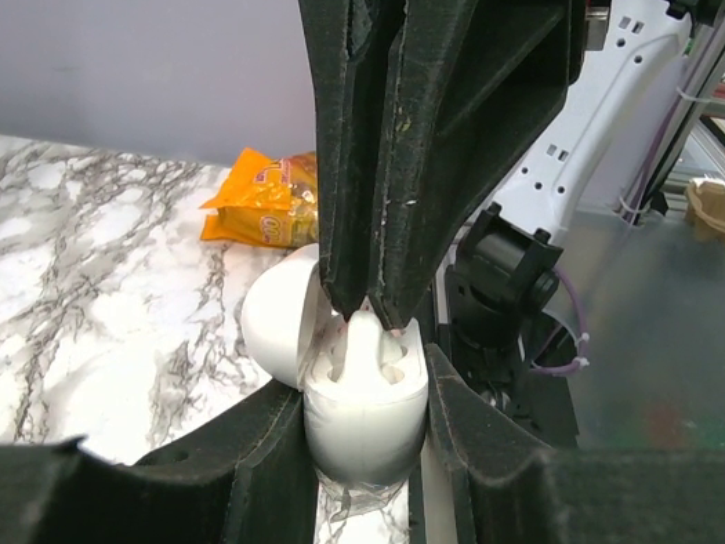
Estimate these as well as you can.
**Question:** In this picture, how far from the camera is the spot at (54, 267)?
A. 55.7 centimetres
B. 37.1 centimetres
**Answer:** A.

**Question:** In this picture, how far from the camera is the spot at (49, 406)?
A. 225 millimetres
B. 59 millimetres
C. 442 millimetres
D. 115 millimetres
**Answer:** C.

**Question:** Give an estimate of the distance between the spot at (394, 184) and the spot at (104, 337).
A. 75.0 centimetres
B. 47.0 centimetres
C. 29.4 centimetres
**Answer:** B.

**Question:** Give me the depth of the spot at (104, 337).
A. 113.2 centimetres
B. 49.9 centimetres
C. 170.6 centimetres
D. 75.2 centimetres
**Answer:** B.

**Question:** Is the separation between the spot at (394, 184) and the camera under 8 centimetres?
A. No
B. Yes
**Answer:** A.

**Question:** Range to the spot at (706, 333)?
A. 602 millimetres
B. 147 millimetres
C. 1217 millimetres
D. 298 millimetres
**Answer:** A.

